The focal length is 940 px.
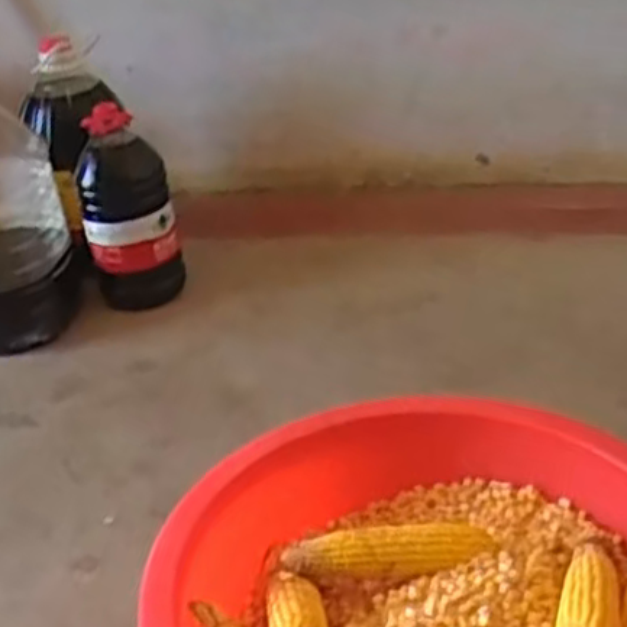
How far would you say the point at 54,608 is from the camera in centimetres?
103.2

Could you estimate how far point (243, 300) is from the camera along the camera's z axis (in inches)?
60.21

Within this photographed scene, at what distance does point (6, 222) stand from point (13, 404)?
0.37 meters

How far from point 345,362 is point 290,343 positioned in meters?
0.09

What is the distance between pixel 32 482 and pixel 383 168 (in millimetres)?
1032

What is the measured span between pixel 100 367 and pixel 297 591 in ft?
2.15

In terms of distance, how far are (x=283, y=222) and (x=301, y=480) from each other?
2.850ft

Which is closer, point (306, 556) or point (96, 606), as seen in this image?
point (306, 556)

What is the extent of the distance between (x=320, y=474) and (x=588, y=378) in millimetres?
496

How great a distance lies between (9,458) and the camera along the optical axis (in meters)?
1.28

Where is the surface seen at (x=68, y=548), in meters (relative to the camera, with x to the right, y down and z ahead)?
(-0.302, 0.289, 1.132)

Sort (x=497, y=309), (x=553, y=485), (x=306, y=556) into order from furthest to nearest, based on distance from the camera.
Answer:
(x=497, y=309), (x=553, y=485), (x=306, y=556)

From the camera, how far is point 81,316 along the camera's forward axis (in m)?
1.55

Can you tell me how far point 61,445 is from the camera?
1.30 meters

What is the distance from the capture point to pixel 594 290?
1.56 m

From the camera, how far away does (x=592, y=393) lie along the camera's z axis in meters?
1.32

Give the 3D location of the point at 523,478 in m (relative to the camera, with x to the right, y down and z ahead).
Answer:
(0.227, 0.179, 1.030)

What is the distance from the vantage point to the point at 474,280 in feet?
5.19

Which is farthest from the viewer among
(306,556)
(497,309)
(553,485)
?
(497,309)

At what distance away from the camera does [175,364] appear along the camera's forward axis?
1.41 meters

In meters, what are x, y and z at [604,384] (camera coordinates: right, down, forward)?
(0.406, 0.100, 1.341)

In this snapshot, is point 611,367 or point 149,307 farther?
point 149,307

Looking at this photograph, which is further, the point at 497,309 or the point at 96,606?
the point at 497,309
